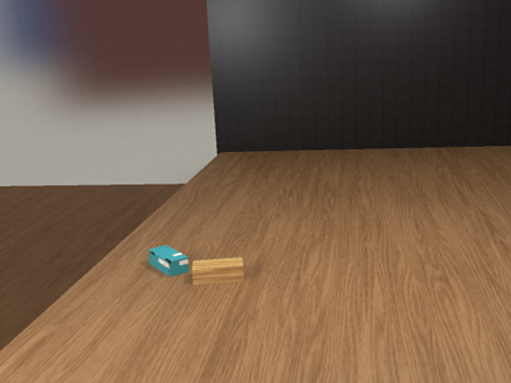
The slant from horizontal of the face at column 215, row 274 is 90°.
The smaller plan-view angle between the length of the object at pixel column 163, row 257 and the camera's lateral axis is 56°.
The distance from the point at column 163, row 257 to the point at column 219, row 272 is 10 centimeters.
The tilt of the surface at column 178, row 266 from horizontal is 90°.
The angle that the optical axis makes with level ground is 14°.
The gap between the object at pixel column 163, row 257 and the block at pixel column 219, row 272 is 2 centimeters.
